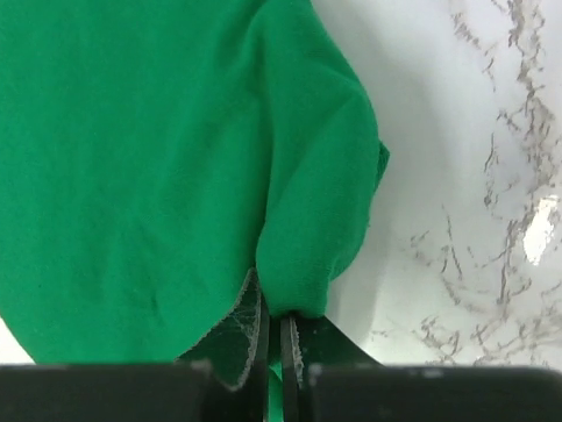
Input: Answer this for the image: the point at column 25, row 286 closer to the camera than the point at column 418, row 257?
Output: no
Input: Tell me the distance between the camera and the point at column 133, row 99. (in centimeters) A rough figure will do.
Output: Roughly 17cm from the viewpoint.
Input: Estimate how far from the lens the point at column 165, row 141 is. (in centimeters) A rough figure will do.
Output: It's roughly 16cm from the lens.
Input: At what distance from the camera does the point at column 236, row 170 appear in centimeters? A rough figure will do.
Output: It's roughly 15cm from the lens.
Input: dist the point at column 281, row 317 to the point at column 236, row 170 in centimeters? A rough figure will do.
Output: Around 6cm.
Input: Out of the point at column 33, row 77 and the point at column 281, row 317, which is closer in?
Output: Looks like the point at column 281, row 317.
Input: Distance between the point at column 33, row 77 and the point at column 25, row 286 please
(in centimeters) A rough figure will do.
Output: Approximately 10cm.
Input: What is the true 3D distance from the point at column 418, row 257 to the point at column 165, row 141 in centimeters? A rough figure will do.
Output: I get 10cm.
